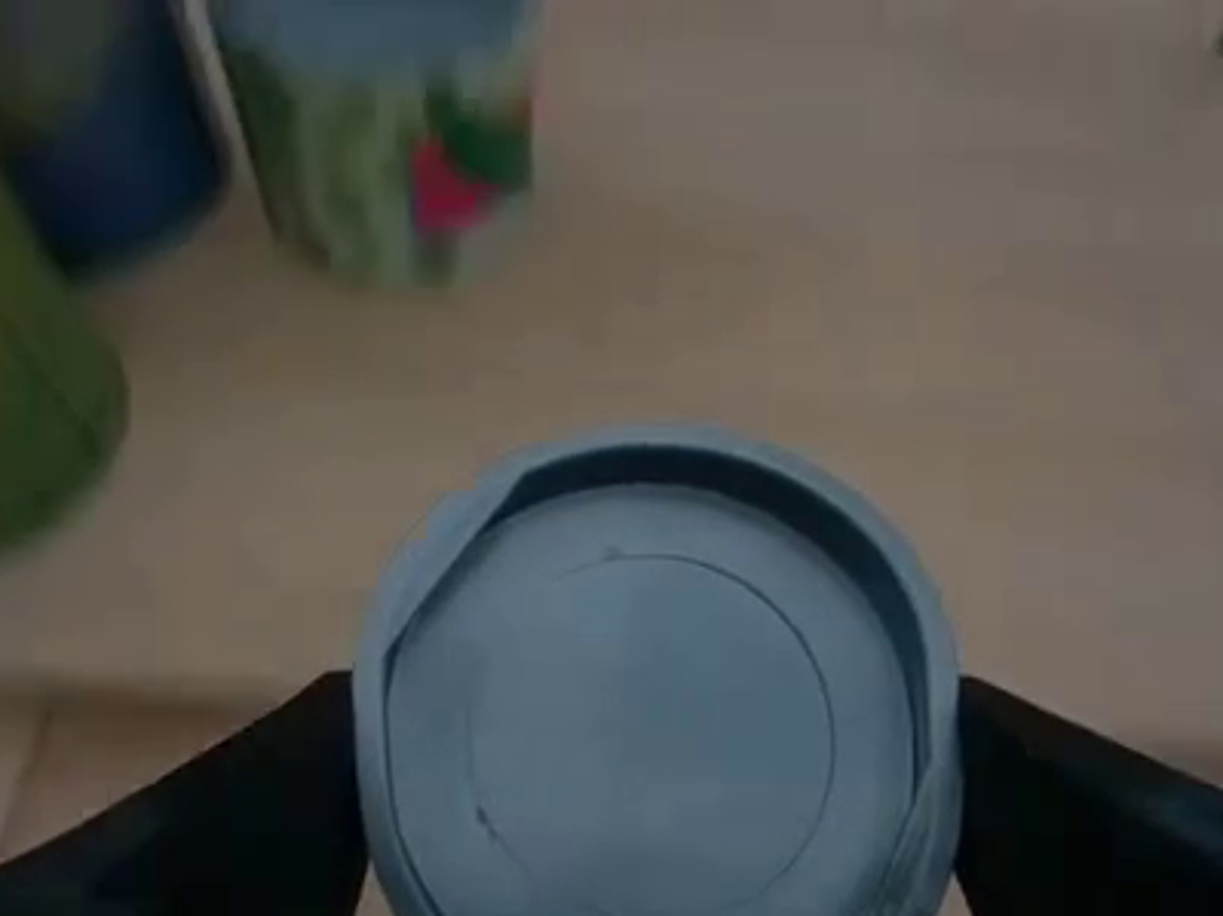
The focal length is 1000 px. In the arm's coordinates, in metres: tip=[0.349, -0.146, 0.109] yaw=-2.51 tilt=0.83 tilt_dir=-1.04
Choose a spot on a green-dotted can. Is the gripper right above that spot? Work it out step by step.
Green-dotted can: pixel (378, 81)
Going straight down, the gripper lands at: (672, 733)
Gap right in the picture: about -0.044 m
Gap up in the picture: about 0.118 m
Picture right, in the arm's axes = (cos(yaw), sin(yaw)) = (cos(-2.51), sin(-2.51)) = (-0.807, -0.590)
Picture up, in the arm's axes = (-sin(yaw), cos(yaw)) = (0.590, -0.807)
Move = gap right * picture right + gap up * picture up = -0.044 * (-0.807, -0.590) + 0.118 * (0.590, -0.807) = (0.105, -0.069) m
Target = tip + move = (0.349, -0.146) + (0.105, -0.069) = (0.454, -0.215) m
Length of the move = sqrt(0.105^2 + (-0.069)^2) = 0.126 m
Lined up (within 0.02 m)? 0.126 >= 0.02, so no
